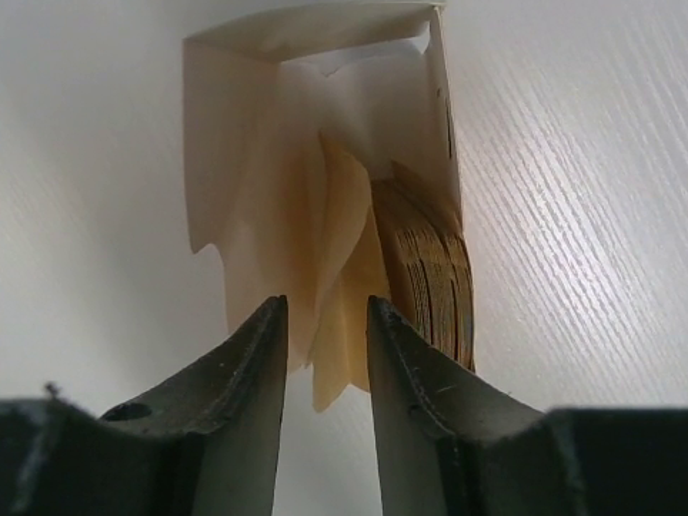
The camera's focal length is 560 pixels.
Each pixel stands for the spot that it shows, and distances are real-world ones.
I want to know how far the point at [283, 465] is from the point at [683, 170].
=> 22.9 centimeters.
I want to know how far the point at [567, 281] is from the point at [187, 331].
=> 17.9 centimeters.
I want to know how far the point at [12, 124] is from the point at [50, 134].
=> 2.0 centimeters.
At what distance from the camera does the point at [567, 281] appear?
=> 24.8 centimeters.
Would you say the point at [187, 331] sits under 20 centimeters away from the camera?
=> No.
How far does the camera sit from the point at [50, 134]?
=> 25.5 centimeters.
